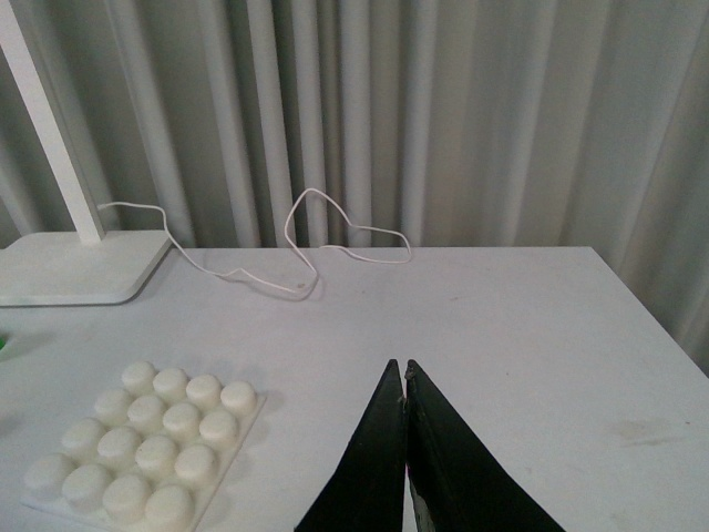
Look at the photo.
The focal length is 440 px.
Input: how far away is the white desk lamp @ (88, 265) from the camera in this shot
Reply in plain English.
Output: Roughly 54.4 cm from the viewpoint.
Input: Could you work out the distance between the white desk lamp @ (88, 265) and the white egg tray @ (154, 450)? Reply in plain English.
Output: About 33.3 cm apart.
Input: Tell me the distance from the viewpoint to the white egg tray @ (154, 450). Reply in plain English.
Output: It's about 30.6 cm away.
